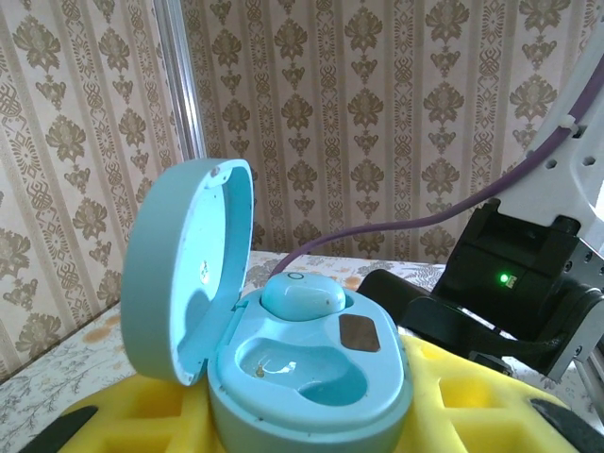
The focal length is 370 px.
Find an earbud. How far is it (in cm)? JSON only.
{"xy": [296, 296], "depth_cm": 8.7}
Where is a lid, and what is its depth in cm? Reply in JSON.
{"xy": [195, 261], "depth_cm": 8.1}
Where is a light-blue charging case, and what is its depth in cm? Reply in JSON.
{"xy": [293, 391], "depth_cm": 6.1}
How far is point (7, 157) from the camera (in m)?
0.503
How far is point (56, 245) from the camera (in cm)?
57.2
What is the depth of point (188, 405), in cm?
6.3
